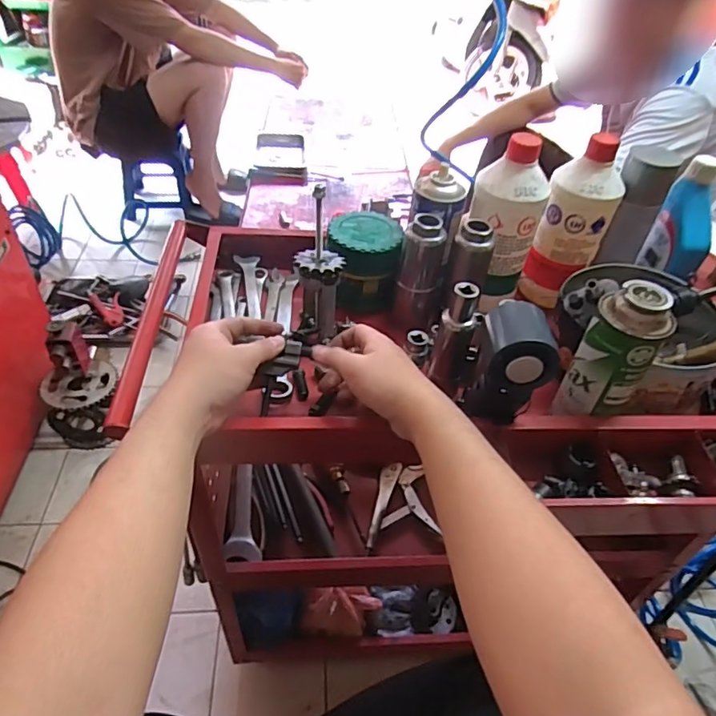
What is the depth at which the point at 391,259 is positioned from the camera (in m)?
0.68

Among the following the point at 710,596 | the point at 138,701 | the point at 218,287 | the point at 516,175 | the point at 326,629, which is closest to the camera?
the point at 138,701

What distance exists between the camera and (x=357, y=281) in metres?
0.69

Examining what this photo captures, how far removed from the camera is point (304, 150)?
7.643ft

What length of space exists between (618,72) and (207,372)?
1.49 m

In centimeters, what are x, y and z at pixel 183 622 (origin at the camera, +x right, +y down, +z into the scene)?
(-34.2, 52.0, 106.0)

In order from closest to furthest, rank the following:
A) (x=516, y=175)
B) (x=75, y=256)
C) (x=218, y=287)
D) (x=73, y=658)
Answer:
(x=73, y=658) < (x=516, y=175) < (x=218, y=287) < (x=75, y=256)

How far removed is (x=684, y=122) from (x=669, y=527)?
1045 mm

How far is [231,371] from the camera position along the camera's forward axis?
1.582 feet

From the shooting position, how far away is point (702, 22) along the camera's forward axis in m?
1.16

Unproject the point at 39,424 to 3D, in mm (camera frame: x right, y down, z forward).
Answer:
(-781, 162, 1324)

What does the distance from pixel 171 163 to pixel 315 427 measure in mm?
1968

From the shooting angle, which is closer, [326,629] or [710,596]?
[326,629]

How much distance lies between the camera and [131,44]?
185.3cm

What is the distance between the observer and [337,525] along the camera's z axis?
0.82 meters

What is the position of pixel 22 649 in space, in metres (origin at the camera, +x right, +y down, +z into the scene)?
(-0.152, 0.132, 0.245)

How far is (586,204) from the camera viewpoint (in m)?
0.66

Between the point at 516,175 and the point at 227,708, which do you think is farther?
the point at 227,708

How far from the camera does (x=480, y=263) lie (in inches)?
25.24

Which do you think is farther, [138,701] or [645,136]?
[645,136]

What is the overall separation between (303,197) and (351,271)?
1.47 m

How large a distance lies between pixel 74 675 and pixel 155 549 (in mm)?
88

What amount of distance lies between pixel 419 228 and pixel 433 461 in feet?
1.00
